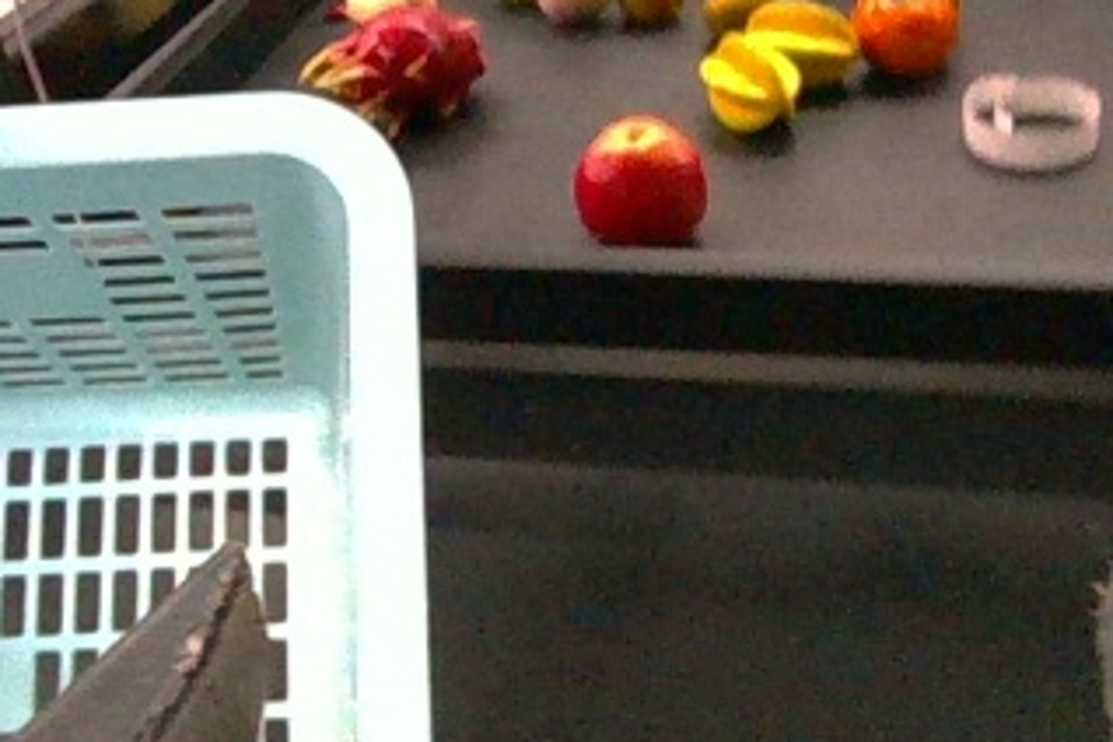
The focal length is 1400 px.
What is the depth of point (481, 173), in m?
1.093
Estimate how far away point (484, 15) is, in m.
1.361
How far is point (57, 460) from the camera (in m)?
0.527
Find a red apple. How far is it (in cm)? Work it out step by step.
Pixel: (645, 190)
Endpoints: (575, 180), (705, 180)
Size in the image = 705 − 575 = 130 px
True size ≈ 8.9 cm
Depth = focal length × true size ÷ size in the image = 1400 × 8.9 ÷ 130 = 95.8 cm
